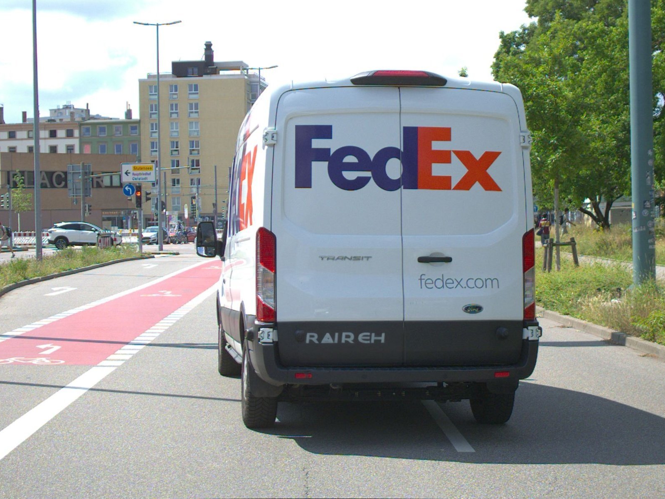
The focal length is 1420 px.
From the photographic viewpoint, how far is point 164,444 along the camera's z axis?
32.1 feet

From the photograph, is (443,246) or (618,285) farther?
(618,285)

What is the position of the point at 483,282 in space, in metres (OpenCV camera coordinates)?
(1.00, 0.22, 9.38)

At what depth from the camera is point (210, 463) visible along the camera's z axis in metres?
9.06

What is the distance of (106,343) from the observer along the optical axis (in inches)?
708

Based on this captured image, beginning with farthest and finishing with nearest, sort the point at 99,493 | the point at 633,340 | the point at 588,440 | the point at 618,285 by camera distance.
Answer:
the point at 618,285 > the point at 633,340 > the point at 588,440 > the point at 99,493

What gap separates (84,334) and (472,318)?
11.1 meters

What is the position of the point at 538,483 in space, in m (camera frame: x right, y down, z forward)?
(1.23, 1.38, 8.49)

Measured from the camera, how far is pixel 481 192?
946 cm

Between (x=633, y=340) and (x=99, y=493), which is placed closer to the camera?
(x=99, y=493)

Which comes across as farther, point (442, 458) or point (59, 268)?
point (59, 268)

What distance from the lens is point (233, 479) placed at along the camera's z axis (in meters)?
8.49

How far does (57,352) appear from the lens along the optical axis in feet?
54.9

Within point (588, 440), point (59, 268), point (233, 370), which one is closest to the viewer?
point (588, 440)

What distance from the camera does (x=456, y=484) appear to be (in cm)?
843

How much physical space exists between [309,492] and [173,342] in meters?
10.2

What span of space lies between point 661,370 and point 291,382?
704 centimetres

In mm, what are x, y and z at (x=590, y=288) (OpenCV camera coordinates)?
(4130, 627, 22872)

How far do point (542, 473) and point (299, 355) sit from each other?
1721 mm

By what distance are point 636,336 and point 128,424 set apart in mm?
9301

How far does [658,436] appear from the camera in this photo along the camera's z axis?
10305 millimetres

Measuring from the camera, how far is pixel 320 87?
9.41 metres

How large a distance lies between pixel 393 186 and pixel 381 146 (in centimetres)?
27
